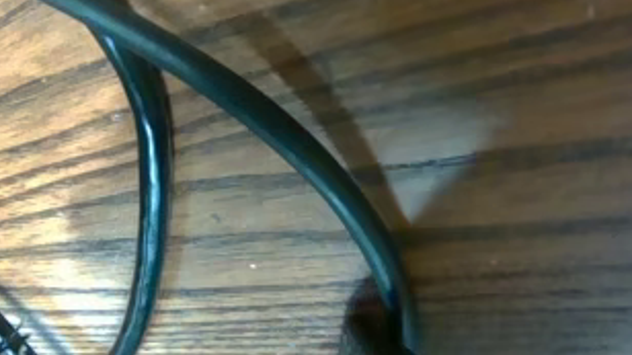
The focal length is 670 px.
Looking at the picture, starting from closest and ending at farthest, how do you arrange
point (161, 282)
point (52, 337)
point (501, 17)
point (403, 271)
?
point (501, 17)
point (403, 271)
point (161, 282)
point (52, 337)

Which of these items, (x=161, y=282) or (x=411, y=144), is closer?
(x=411, y=144)

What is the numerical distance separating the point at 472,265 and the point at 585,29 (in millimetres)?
33

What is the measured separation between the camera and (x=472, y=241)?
86mm

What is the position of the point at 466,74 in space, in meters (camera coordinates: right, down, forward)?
(0.015, -0.011, 0.073)

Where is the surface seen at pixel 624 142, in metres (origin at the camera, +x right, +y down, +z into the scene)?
(0.029, -0.004, 0.073)

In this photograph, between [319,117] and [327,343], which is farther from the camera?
[327,343]

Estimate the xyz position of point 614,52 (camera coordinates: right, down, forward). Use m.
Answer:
(0.027, -0.012, 0.067)

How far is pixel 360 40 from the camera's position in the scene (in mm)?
74

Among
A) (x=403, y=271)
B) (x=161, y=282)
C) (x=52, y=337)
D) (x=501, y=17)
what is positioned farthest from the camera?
(x=52, y=337)

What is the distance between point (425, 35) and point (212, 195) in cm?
4.0

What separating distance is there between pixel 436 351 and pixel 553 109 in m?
0.041

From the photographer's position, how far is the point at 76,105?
9.5 cm

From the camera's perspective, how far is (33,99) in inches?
3.85

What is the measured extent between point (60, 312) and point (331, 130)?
0.080 meters

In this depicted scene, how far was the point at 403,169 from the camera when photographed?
83mm

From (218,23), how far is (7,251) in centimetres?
7.7

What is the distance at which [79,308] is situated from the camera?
128 millimetres

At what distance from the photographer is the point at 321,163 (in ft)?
0.271

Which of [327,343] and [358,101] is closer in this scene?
[358,101]

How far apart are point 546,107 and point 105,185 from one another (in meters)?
0.065

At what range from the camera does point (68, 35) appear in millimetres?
88

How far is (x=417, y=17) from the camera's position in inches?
2.79
